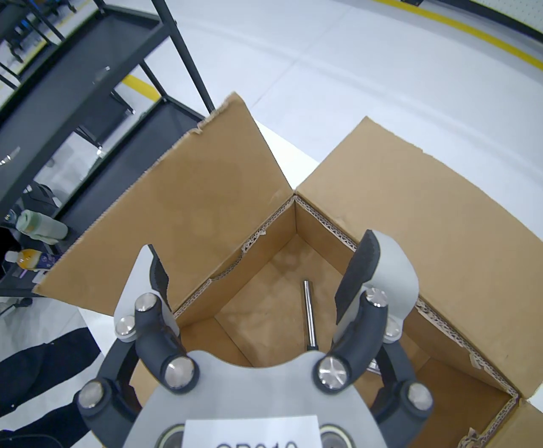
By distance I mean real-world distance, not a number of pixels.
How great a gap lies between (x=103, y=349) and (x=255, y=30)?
2031 millimetres

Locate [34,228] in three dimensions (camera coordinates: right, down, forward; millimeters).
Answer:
(-743, 22, 630)

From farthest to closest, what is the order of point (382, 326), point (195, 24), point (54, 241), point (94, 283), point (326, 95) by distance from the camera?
point (195, 24) → point (326, 95) → point (54, 241) → point (94, 283) → point (382, 326)

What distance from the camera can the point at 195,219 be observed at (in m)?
0.19

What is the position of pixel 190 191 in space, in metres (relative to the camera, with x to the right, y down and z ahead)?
(-0.063, -0.025, 0.178)

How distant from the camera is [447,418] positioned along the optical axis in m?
0.19

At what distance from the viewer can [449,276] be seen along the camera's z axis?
182 millimetres

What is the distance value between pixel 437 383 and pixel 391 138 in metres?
0.32

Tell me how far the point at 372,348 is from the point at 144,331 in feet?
0.25

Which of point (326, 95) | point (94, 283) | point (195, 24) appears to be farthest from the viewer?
point (195, 24)

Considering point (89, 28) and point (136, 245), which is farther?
point (89, 28)

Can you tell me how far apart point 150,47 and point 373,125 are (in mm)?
492

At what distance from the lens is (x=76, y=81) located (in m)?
0.42

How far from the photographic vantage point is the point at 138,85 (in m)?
1.43

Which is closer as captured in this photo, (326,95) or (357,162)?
(357,162)

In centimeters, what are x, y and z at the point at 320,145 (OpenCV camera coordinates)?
(31.7, -41.5, 111.5)

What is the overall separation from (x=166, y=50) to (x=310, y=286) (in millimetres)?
1961

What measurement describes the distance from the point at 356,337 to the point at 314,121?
1285mm

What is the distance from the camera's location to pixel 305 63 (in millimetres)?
1301

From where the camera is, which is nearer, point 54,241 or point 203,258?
point 203,258

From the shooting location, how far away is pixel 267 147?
0.20m

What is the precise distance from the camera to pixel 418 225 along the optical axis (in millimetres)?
198

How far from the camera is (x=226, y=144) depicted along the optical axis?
6.91 inches
